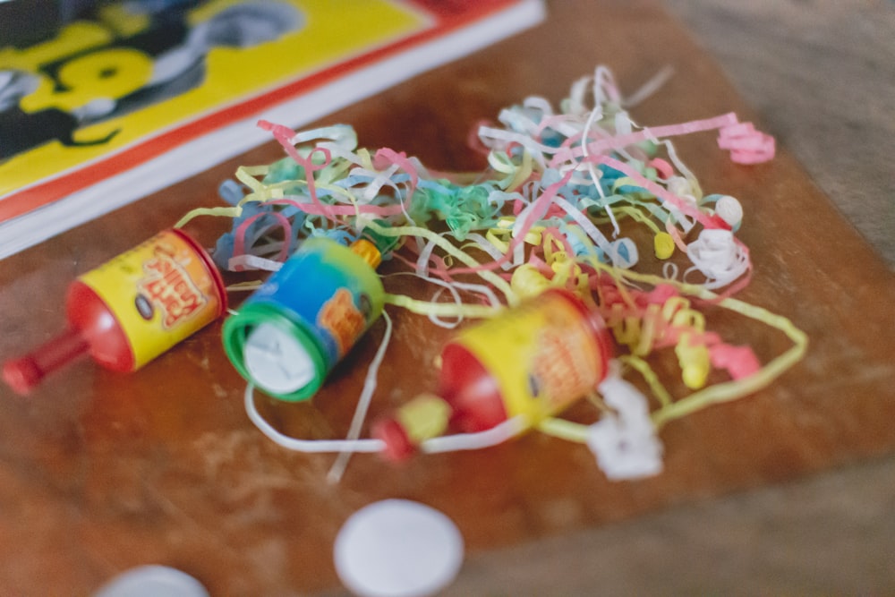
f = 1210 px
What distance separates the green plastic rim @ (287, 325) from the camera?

9.3 in.

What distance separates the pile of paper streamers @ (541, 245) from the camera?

11.0 in.

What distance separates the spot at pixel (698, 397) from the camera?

9.6 in.

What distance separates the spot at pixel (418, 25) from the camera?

14.1 in.

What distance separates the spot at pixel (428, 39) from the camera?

13.9 in.

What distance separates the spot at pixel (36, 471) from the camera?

9.5 in.

